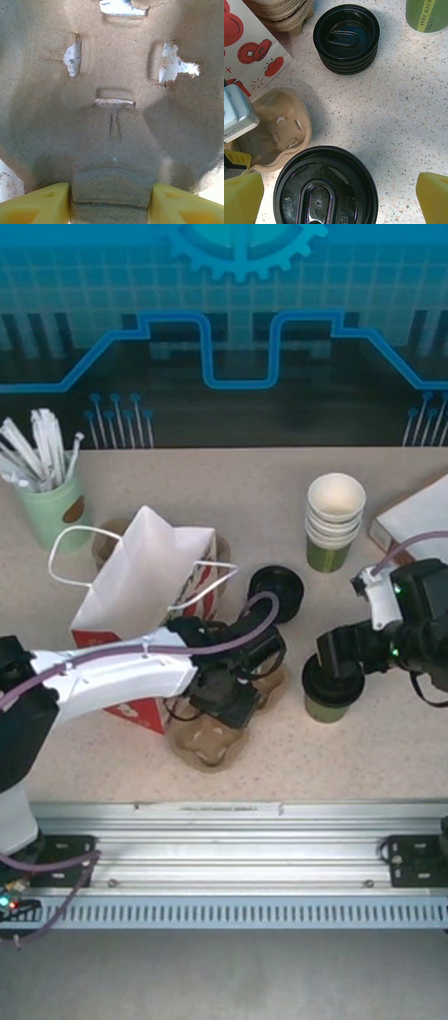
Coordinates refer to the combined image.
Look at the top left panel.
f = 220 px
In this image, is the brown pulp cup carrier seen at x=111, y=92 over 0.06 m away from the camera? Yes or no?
Yes
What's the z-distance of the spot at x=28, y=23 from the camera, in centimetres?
The depth is 8.0 cm.
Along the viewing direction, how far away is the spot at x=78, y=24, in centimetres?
About 10.1 cm from the camera.
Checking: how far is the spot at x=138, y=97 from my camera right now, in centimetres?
Estimated at 11.0 cm.
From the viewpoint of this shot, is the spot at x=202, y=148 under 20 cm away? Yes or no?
Yes
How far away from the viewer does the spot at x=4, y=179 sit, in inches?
Somewhere near 5.0 in.
